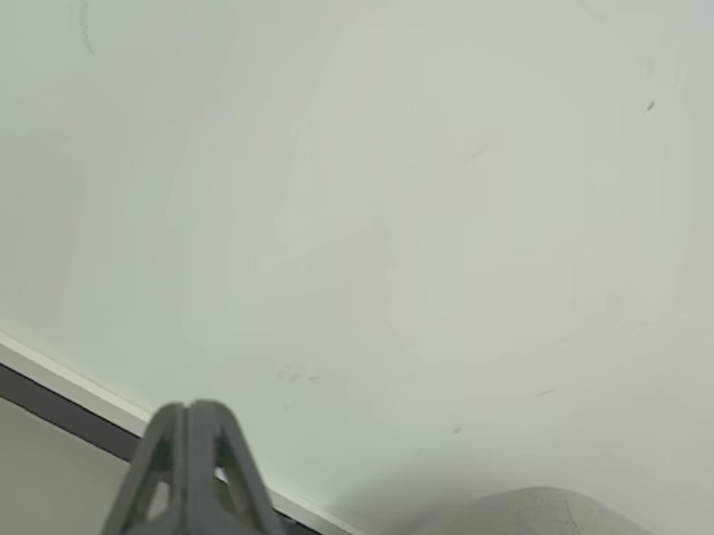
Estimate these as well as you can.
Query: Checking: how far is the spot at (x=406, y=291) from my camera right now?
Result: 70.0 centimetres
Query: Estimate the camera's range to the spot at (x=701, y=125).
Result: 67.8 centimetres
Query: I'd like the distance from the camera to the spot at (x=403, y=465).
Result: 81.5 centimetres
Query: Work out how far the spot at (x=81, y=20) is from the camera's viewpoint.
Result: 52.7 centimetres
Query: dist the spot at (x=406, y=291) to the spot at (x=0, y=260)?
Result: 36.4 centimetres
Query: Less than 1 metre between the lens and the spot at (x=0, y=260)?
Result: Yes
